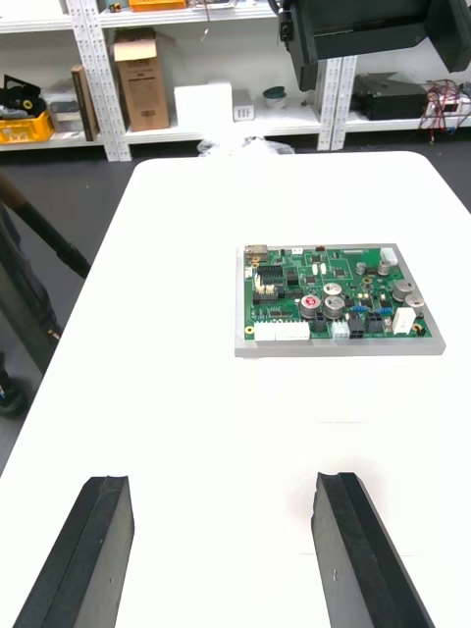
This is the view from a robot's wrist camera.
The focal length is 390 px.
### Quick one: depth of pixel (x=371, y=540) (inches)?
Approx. 3.5 in.

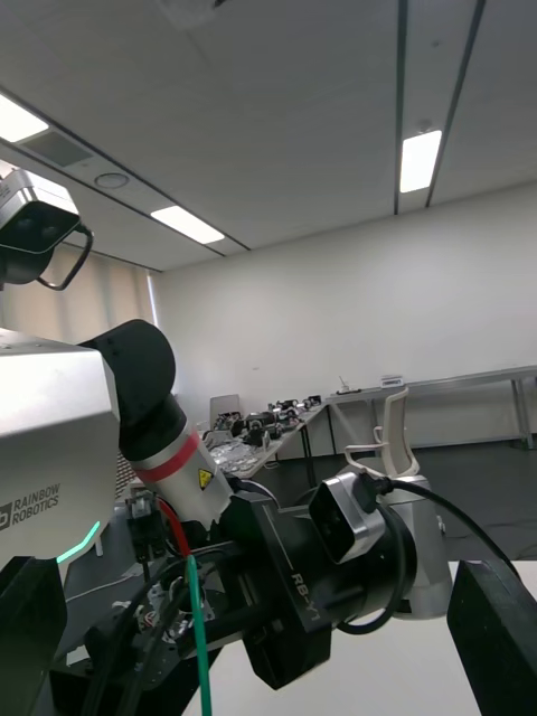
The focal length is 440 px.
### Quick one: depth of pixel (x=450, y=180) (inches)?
Approx. 161.3 in.

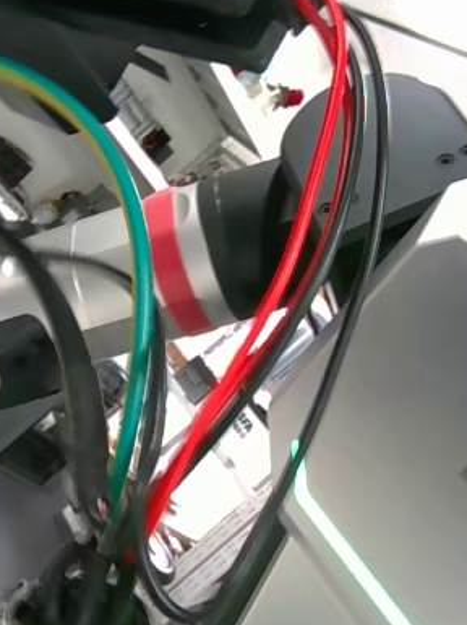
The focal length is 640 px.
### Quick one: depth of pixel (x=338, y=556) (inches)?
Approx. 8.4 in.

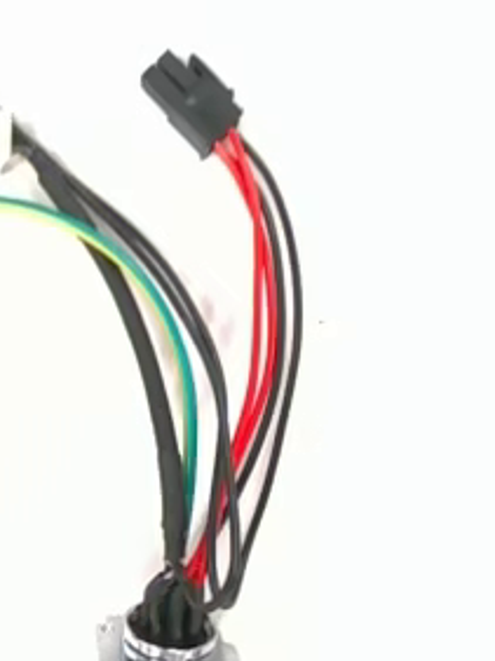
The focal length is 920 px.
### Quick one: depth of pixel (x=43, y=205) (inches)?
Approx. 9.2 in.

